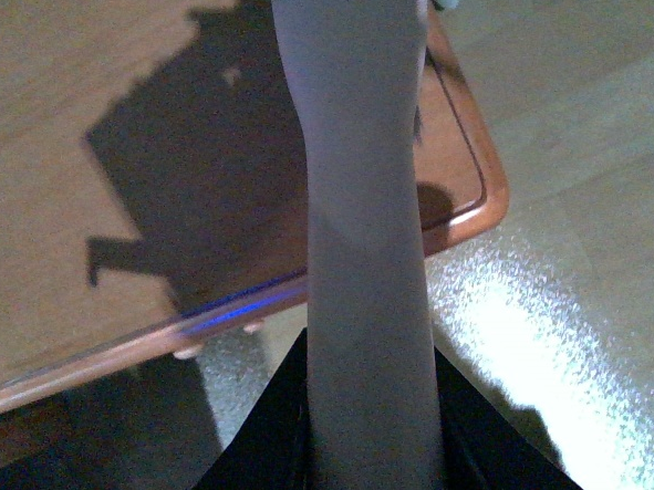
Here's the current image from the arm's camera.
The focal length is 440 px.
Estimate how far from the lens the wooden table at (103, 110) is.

199 mm

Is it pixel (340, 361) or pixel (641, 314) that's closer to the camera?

pixel (340, 361)

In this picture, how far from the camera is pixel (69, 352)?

192 mm

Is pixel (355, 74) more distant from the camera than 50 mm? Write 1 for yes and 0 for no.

1

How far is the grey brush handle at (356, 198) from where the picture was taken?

85 mm

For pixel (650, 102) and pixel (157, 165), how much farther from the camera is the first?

353 mm

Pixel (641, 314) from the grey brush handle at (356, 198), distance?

620 mm

